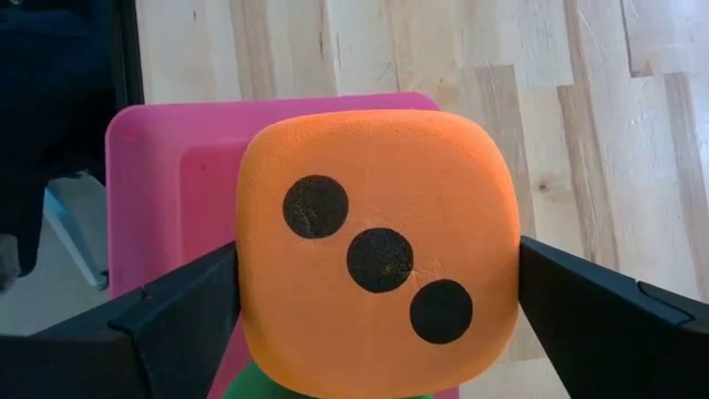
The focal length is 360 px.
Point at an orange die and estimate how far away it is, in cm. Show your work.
Position in the image: (377, 255)
Edges: (238, 254), (517, 254)
Span in pixels = 517 - 238 = 279 px
Actual span: about 7.0 cm
Distance = focal length * actual span / span in pixels = 360 * 7.0 / 279 = 9.0 cm
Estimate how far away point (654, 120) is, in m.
0.27
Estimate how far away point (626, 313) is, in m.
0.07
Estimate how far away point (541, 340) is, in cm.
9.2
